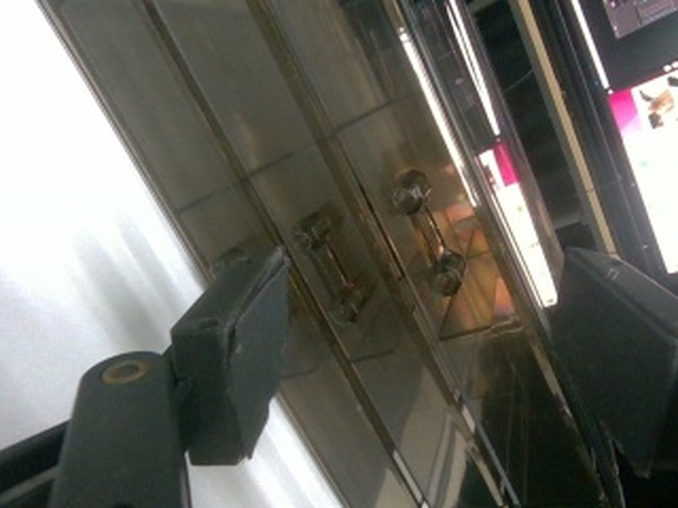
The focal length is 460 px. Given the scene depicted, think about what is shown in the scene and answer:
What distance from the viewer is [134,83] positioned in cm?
14.7

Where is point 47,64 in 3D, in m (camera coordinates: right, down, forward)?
(-0.087, -0.057, 0.145)

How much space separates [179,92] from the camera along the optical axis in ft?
0.468

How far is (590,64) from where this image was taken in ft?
4.340

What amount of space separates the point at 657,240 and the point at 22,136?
169.6 centimetres

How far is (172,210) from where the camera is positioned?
0.162m

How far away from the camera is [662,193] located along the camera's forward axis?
53.31 inches

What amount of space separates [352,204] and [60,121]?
0.295 ft

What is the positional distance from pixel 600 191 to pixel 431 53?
130.0cm

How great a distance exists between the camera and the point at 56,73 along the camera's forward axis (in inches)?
5.75

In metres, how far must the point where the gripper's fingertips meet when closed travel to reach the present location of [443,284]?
0.029

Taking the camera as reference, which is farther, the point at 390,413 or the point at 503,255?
the point at 390,413

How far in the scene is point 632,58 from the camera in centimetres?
127.8

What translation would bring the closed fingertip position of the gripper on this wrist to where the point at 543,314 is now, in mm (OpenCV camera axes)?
(36, 9, 6)

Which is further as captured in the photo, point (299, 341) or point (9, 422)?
point (299, 341)

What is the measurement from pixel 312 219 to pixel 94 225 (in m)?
0.064

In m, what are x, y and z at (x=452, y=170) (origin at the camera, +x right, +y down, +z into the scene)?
(0.031, -0.023, 0.122)

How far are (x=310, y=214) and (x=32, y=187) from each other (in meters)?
0.075

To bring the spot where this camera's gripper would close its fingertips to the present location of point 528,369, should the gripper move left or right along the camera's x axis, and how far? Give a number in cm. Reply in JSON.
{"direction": "right", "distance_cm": 3.7}

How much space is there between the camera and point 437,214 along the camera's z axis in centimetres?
12.9

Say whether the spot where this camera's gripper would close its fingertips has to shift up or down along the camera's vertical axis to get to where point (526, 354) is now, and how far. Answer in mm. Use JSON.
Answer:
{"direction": "down", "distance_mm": 22}

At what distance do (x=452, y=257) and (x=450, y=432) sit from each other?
67mm

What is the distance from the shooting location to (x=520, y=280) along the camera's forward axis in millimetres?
119

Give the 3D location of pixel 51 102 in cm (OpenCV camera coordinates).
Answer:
(-8.4, -4.5, 14.2)

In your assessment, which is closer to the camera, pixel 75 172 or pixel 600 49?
pixel 75 172

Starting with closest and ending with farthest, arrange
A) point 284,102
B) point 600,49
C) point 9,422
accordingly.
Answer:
point 9,422 < point 284,102 < point 600,49

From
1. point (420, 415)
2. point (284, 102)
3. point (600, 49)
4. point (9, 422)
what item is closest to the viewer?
point (9, 422)
